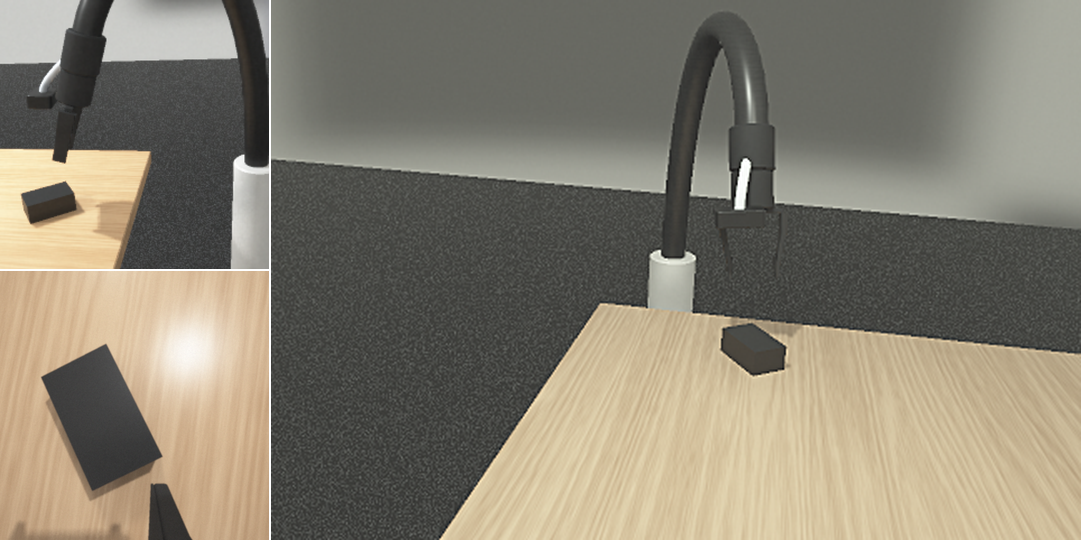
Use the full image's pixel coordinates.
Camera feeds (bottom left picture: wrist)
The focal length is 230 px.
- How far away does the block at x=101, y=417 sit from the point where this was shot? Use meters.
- The block at x=101, y=417 sits 0.16 m from the camera.
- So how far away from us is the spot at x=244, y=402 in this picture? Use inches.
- In this image, the depth of the spot at x=244, y=402 is roughly 7 in.
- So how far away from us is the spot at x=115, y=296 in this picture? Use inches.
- The spot at x=115, y=296 has a depth from the camera of 8 in.
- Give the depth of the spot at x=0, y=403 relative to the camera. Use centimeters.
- The spot at x=0, y=403 has a depth from the camera of 20 cm.
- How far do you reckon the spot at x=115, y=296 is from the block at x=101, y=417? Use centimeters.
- The distance separating the spot at x=115, y=296 and the block at x=101, y=417 is roughly 11 cm.
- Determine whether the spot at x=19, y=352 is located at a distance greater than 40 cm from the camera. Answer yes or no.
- No.
